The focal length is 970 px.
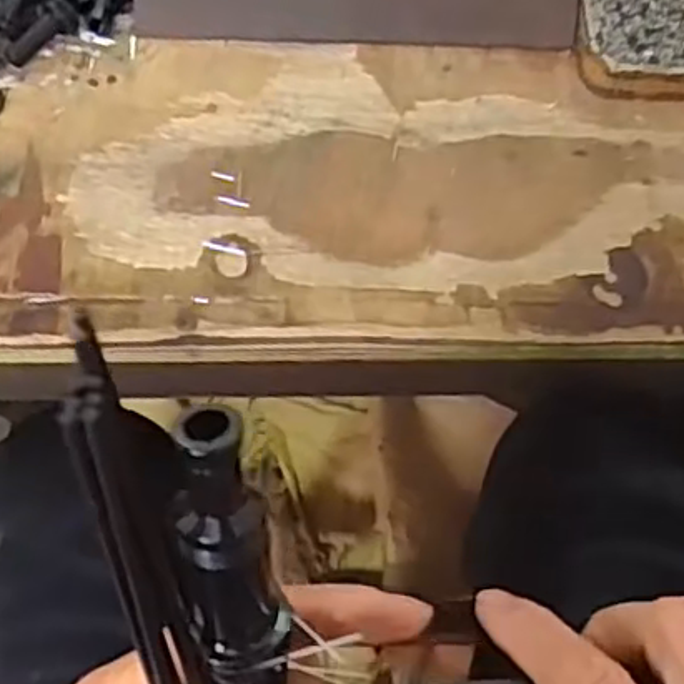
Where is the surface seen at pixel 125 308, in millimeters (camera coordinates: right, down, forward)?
(-92, -14, 415)

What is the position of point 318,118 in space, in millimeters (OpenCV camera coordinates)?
(-11, -105, 468)

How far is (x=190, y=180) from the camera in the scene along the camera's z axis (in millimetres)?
450

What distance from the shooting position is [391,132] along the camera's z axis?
1.526 ft

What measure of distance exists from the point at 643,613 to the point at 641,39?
0.310 metres

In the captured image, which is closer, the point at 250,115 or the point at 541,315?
the point at 541,315

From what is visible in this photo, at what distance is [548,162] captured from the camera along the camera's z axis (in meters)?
0.459

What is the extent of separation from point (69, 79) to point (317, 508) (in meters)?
0.664

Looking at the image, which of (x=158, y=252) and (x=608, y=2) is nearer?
(x=158, y=252)

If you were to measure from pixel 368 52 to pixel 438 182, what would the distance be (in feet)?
0.273

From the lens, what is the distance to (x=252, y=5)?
0.490 metres

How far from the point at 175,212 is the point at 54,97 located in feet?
0.290

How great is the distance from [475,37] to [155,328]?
0.220 m

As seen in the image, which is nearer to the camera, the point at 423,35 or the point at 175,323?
the point at 175,323

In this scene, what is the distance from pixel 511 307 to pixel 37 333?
0.660 ft

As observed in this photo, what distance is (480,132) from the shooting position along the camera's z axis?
0.467 meters

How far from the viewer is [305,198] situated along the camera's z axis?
17.59 inches

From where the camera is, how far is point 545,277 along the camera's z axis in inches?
16.79

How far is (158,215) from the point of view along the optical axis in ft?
1.442

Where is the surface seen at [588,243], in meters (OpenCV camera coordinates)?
(0.110, -0.044, 0.436)

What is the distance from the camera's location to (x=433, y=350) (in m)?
0.414
